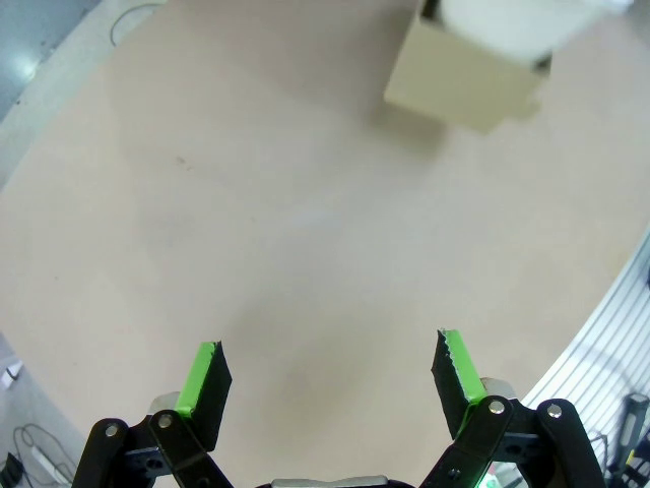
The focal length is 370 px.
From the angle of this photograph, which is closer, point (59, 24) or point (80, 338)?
point (80, 338)

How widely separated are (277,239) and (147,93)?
211mm

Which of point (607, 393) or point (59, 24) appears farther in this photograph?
point (59, 24)

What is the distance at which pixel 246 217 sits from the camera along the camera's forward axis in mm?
338

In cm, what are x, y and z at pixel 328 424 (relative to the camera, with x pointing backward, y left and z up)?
(-33.9, -0.4, -17.4)

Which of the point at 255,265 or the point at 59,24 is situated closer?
the point at 255,265

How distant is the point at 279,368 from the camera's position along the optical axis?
0.338 m

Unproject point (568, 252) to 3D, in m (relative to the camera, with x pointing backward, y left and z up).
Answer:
(-0.355, -0.277, -0.004)

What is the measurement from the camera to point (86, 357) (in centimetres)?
32.8

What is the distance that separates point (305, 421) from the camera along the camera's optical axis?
338 mm

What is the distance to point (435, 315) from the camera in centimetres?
34.6

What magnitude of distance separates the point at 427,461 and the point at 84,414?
38.7 centimetres

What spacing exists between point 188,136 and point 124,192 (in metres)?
0.087

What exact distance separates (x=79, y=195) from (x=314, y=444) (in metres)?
0.357

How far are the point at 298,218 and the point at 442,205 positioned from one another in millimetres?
141

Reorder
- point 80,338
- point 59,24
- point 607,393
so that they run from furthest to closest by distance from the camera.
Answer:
point 59,24 → point 607,393 → point 80,338

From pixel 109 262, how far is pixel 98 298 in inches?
1.58

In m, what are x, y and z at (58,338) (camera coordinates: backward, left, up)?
(-0.326, 0.296, -0.098)

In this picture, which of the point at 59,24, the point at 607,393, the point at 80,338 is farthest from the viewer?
the point at 59,24

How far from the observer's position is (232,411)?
335 mm

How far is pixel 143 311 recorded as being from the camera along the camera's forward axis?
332 millimetres

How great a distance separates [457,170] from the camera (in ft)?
1.142

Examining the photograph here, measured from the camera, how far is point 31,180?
325 mm
